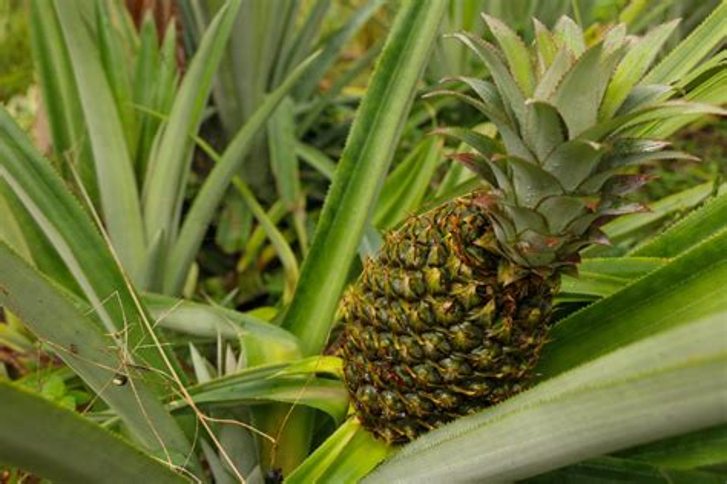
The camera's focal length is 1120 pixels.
Measured in 3D, the distance from the long green leaf seen at <220, 186> to the unripe green pineapple seen at <505, 228> is 43 centimeters.
Pixel <666, 351> has a depth from the camera of 59 centimeters.
From the viewpoint of this photo, pixel <617, 314> is 81 centimeters away.
Pixel <578, 189> and pixel <483, 276> are 9 centimeters apart.
